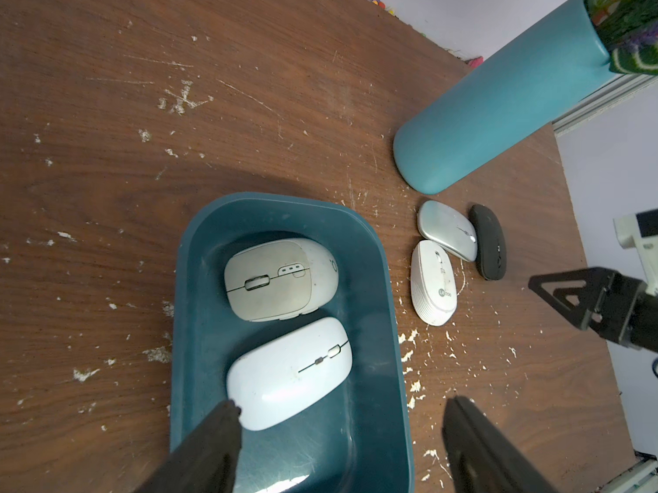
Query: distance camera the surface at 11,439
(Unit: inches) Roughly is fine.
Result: 7 inches
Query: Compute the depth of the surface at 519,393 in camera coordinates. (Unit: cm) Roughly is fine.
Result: 40 centimetres
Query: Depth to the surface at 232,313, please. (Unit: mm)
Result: 243 millimetres
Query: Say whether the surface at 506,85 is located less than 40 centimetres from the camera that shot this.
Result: yes
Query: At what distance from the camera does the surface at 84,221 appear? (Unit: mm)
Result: 214 millimetres
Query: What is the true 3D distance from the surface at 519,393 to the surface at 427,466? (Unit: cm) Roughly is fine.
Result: 19 centimetres
